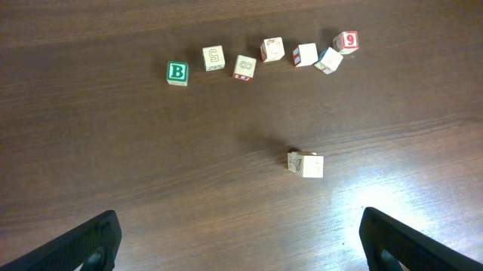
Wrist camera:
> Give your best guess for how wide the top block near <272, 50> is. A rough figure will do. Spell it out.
Four centimetres
